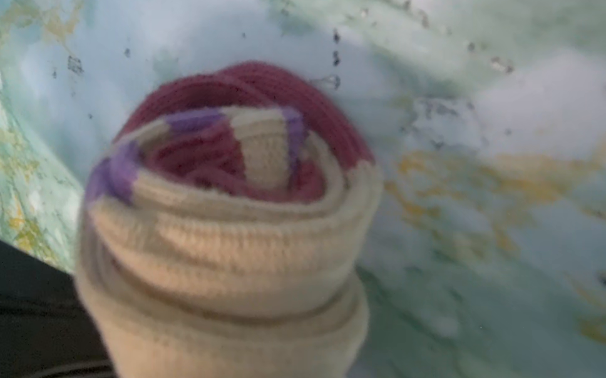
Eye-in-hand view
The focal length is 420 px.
Depth-wise, the spot at (164, 18) exceeds the spot at (585, 110) by 35 mm.
Depth-wise, the spot at (404, 218) exceeds the spot at (245, 259) by 28 mm.
The distance from the camera to the spot at (409, 62) comes out to 80 mm.
The estimated depth of the spot at (438, 215) from the camera is 87 mm.
